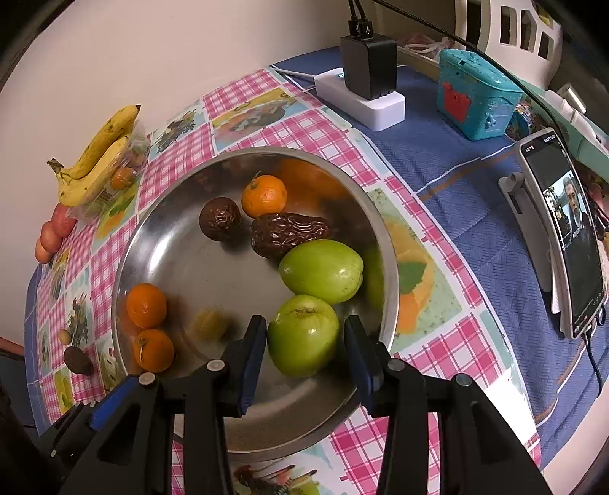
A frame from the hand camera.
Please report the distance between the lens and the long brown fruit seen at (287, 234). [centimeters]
15.1 centimeters.
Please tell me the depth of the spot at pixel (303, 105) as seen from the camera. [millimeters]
230 millimeters.
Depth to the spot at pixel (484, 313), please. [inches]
4.8 inches.
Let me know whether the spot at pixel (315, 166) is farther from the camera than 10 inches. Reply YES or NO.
NO.
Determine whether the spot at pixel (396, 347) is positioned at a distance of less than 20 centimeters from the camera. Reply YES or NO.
YES.
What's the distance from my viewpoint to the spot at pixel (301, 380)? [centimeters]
13.7 centimeters.
